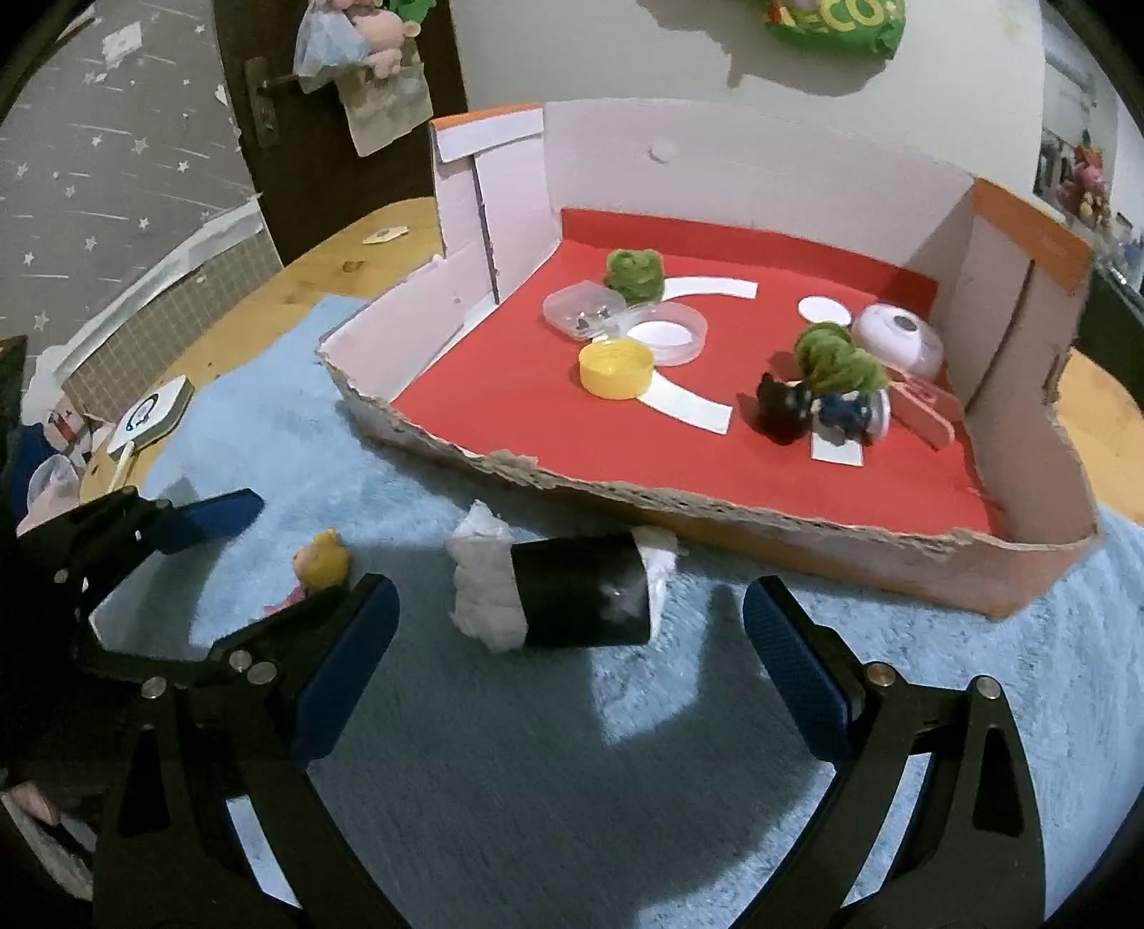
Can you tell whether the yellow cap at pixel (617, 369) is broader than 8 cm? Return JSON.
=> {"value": false}
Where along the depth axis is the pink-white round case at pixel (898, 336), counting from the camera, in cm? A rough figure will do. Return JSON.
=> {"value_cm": 16}
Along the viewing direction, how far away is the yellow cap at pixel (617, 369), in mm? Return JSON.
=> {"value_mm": 172}
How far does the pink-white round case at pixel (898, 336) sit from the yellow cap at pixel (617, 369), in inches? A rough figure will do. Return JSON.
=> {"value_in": 5}
